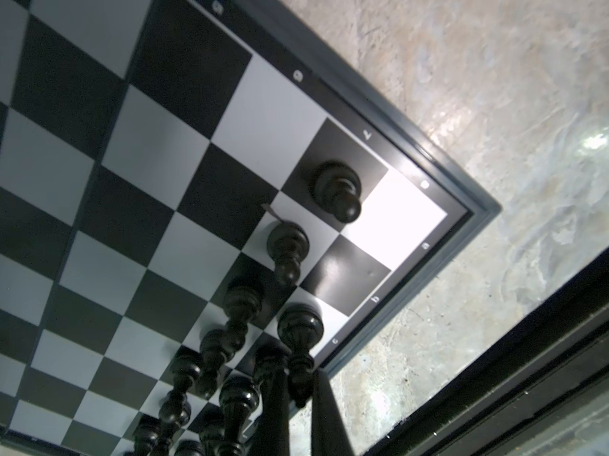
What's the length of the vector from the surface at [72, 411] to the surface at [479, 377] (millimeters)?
Roughly 236mm in a straight line.

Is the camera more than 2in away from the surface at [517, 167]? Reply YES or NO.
YES.

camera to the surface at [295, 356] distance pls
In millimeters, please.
Depth: 96mm.

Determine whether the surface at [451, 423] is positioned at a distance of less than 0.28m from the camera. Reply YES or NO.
YES.

